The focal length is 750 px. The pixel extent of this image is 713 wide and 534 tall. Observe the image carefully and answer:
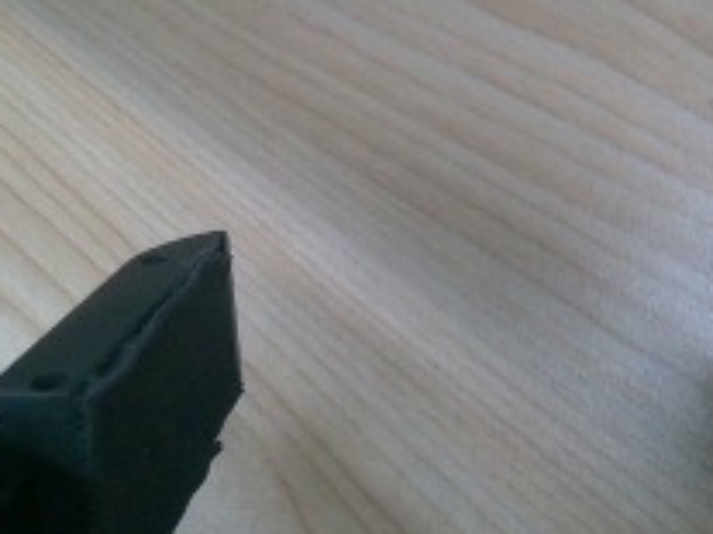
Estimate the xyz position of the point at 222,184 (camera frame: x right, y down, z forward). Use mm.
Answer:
(-24, -16, 143)

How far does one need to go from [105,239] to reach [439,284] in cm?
6.1

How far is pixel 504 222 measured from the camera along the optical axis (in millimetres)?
131

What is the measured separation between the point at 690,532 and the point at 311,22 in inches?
4.62

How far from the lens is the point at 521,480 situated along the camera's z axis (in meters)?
0.114

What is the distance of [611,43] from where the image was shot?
0.142 meters

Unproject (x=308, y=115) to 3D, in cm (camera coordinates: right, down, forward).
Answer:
(-0.9, -2.9, 14.6)

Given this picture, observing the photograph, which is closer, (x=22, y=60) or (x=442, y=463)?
(x=442, y=463)

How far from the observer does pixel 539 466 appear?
11.4 cm

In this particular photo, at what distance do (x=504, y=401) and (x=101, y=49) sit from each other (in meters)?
0.109

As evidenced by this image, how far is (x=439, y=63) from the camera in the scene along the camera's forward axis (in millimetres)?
146

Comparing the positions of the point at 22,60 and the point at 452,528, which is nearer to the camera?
the point at 452,528

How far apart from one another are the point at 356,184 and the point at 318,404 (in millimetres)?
40

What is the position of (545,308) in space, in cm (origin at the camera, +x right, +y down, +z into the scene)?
(3.2, 0.7, 12.4)

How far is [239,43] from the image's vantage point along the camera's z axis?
0.510 ft

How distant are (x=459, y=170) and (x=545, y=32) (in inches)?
1.44

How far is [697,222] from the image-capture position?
0.411ft

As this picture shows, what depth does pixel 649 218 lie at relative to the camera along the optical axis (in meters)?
0.127

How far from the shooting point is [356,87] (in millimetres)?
147

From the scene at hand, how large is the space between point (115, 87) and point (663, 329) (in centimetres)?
11.5
